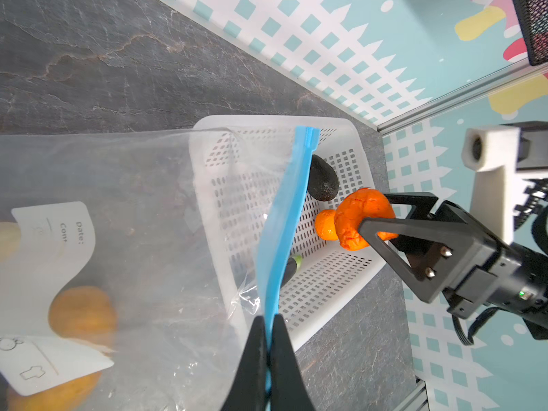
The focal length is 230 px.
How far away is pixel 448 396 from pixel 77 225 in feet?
2.942

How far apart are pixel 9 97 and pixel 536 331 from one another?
540 mm

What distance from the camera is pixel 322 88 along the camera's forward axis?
613mm

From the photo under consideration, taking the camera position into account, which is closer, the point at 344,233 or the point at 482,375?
the point at 344,233

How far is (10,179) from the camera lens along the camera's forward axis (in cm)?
21.2

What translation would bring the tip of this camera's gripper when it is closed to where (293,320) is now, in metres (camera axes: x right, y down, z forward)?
(0.029, 0.090, 0.209)

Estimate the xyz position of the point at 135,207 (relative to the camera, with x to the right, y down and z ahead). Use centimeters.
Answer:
(-17.1, 0.2, 27.8)

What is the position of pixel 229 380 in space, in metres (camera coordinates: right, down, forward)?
(-0.062, 0.224, 0.321)

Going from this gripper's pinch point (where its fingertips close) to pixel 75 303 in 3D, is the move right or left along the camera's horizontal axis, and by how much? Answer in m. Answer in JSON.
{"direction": "left", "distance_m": 0.167}

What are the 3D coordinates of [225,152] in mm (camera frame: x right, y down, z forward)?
(-67, -70, 315)

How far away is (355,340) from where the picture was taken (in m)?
0.511

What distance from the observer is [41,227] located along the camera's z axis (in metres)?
0.208

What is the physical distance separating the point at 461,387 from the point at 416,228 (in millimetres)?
696

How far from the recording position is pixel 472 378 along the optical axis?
60.2 cm

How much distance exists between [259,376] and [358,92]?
71.5cm

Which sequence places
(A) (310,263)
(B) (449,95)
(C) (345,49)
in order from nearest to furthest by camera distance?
(A) (310,263), (C) (345,49), (B) (449,95)

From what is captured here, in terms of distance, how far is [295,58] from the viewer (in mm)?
515

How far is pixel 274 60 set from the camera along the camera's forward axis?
0.511 m

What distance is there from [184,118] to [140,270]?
20.7 centimetres

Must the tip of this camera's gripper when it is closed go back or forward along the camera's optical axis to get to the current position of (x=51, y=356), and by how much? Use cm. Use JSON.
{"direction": "forward", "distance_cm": 7.4}

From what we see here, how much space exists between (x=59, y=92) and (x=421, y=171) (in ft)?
2.800

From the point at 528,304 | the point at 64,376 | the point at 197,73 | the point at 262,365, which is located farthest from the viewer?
the point at 197,73

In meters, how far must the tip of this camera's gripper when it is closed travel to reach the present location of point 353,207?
0.164

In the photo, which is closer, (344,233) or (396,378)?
(344,233)

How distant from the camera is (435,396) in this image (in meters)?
0.658

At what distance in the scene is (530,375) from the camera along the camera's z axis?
0.534 meters

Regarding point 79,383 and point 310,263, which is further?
point 310,263
